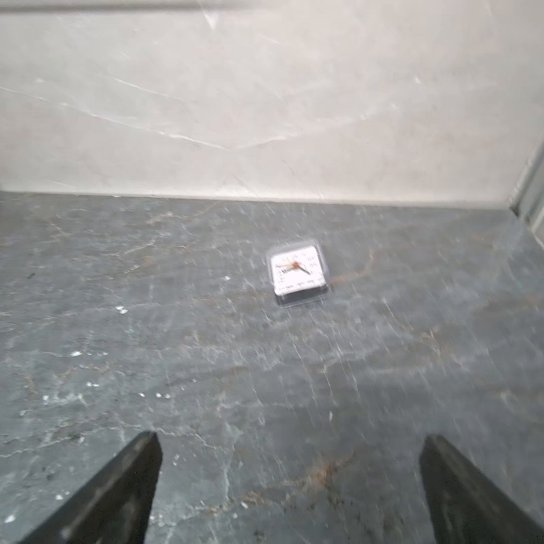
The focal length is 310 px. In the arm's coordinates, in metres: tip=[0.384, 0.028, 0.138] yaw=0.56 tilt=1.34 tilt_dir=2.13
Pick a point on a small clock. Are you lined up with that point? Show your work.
Small clock: at (297, 265)
Going straight down, the gripper lands: below the picture
Offset right in the picture ≈ 0.000 m
Offset up in the picture ≈ 0.213 m
Picture right, in the arm's axes = (cos(yaw), sin(yaw)) = (cos(0.56), sin(0.56)) = (0.847, 0.531)
Picture up, in the arm's axes = (-sin(yaw), cos(yaw)) = (-0.531, 0.847)
Move = offset right * picture right + offset up * picture up = 0.000 * (0.847, 0.531) + 0.213 * (-0.531, 0.847) = (-0.113, 0.180) m
Goal = tip + move = (0.384, 0.028) + (-0.113, 0.180) = (0.271, 0.208) m
Distance to move = sqrt((-0.113)^2 + 0.180^2) = 0.213 m
Lined up (within 0.02 m)? 0.213 >= 0.02, so no
